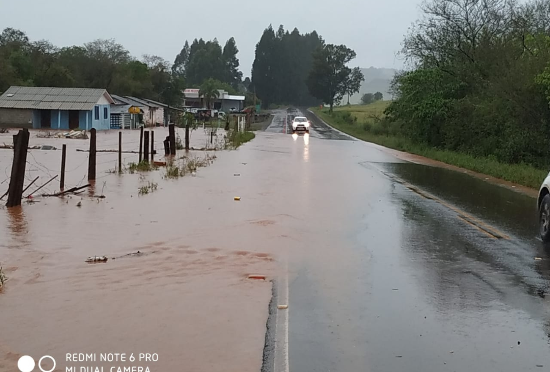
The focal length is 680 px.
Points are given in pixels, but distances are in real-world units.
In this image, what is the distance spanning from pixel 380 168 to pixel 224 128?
5050cm

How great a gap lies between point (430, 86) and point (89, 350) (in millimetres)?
34867

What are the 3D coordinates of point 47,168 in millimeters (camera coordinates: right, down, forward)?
(-7901, -603, 23500)

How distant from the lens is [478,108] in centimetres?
3170

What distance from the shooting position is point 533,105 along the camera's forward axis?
25.4m

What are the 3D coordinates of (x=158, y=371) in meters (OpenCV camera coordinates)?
(-0.88, 1.41, 5.13)

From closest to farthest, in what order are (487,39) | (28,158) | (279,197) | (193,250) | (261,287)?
(261,287)
(193,250)
(279,197)
(28,158)
(487,39)

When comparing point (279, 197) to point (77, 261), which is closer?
point (77, 261)

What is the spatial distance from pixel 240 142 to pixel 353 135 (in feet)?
71.3

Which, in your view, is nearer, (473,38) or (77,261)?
(77,261)

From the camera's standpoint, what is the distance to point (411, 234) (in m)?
11.2

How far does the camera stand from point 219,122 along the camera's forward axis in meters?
77.8

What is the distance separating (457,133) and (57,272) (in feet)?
98.0

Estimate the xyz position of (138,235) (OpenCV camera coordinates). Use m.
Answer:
(-2.19, 0.80, 10.88)

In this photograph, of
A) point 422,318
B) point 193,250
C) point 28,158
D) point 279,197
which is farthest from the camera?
point 28,158

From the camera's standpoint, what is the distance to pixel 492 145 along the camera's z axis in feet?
102

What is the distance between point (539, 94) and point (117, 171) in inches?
606

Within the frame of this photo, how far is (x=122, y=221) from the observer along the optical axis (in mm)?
12219

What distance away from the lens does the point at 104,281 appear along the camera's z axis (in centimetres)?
788

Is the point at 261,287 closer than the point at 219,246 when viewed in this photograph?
Yes

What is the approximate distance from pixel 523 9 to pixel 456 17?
11.9 ft

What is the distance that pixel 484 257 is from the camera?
9.39 metres

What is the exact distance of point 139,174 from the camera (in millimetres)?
20875
